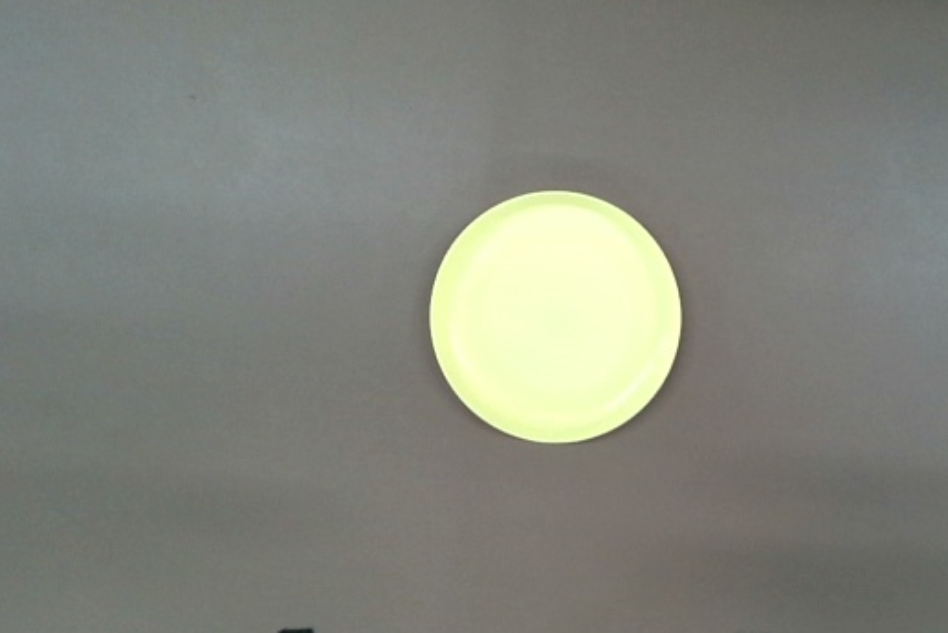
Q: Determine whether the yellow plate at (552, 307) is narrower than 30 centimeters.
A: yes
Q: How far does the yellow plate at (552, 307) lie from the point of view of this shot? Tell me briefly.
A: Approximately 53.4 centimeters.
